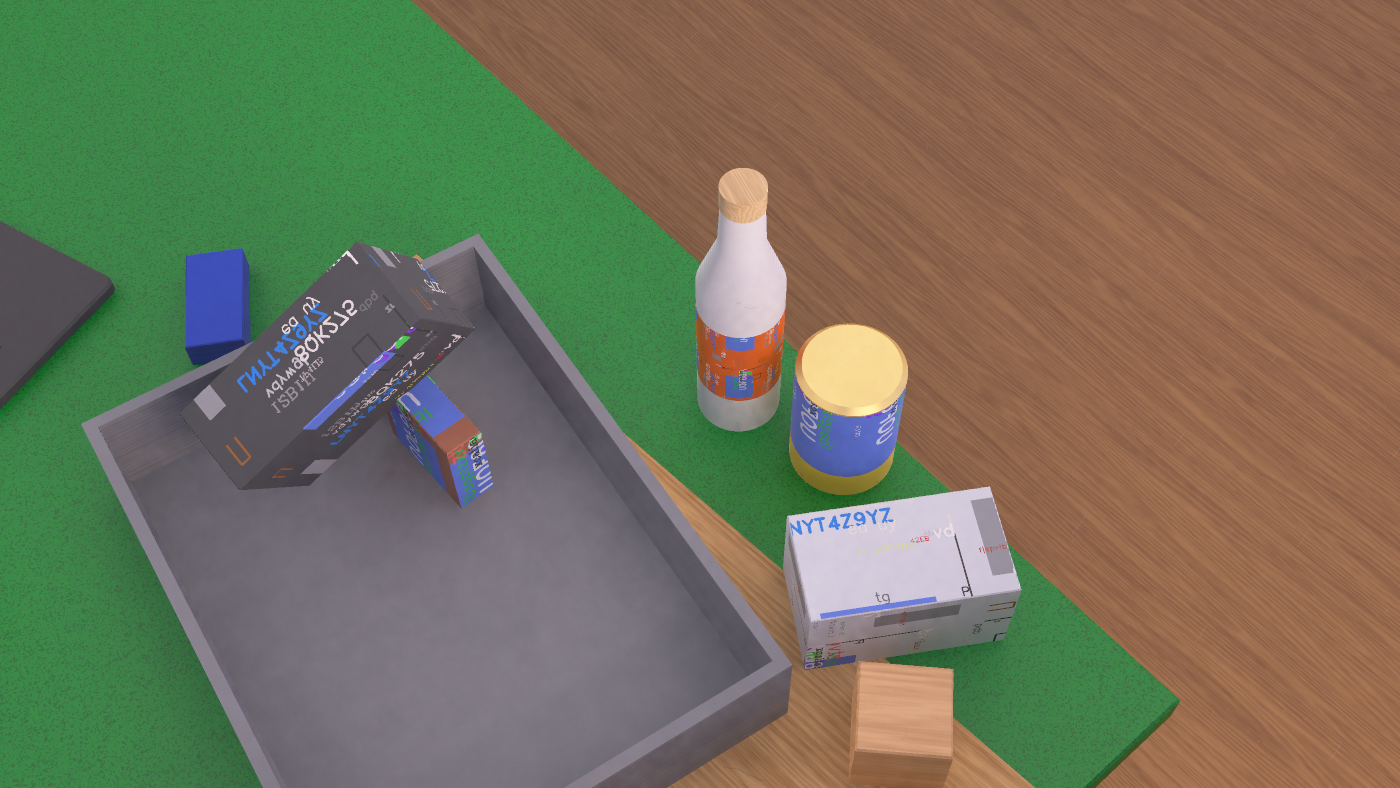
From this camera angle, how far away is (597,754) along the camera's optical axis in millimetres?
989

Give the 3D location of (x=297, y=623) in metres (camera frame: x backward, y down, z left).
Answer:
(-1.041, 0.153, 0.268)

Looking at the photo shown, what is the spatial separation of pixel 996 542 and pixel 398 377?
0.398 metres

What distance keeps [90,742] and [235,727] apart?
13.9cm

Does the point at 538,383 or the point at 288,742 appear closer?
the point at 288,742

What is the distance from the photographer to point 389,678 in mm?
1019

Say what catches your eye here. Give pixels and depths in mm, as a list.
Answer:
- bottle [740, 310]: 1009 mm

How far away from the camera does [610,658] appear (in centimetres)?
102.6

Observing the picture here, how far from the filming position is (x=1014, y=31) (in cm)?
253.0

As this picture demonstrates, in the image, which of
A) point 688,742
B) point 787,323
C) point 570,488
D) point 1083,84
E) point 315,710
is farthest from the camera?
point 1083,84

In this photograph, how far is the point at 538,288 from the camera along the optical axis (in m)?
1.200

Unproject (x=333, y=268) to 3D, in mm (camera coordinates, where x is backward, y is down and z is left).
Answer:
(-970, -78, 227)

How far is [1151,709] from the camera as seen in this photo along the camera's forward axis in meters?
1.007

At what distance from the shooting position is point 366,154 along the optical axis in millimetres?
1277

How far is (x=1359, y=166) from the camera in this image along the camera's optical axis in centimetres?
236.5

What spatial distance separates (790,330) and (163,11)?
1053 mm

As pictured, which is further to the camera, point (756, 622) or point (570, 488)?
point (570, 488)

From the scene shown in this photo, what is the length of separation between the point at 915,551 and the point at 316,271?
523 mm
